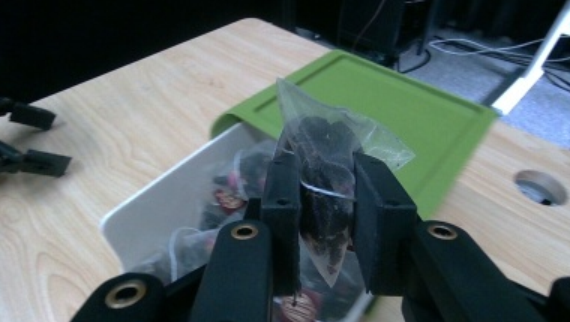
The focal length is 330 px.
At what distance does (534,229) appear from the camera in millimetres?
297

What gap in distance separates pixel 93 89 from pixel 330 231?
489 mm

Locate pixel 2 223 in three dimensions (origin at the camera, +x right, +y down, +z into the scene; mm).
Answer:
(-267, 60, 311)

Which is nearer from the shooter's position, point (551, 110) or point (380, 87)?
point (380, 87)

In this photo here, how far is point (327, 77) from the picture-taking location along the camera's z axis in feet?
0.843

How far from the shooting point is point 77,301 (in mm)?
257

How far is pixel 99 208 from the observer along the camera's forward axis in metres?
0.321

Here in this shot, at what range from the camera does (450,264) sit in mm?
59

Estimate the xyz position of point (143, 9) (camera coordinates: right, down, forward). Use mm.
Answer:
(-443, -474, 1034)

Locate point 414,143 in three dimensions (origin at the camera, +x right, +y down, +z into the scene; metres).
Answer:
(0.080, -0.011, 0.200)

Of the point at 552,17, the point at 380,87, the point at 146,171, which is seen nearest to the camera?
the point at 380,87

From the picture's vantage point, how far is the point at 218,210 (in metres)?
0.221

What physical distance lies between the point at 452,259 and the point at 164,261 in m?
0.202

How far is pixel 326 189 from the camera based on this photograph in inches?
3.71

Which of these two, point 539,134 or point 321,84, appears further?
point 539,134

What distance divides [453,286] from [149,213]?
18.5 centimetres

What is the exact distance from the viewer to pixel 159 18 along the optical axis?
1095mm

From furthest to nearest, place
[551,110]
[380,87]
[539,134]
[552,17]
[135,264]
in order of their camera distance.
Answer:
1. [552,17]
2. [551,110]
3. [539,134]
4. [380,87]
5. [135,264]

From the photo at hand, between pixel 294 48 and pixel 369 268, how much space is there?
0.519 metres

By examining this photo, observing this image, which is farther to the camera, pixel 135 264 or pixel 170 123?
pixel 170 123

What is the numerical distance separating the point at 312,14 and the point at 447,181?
4.840 feet

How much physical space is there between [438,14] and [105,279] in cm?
207.4

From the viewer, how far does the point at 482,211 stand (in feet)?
1.026
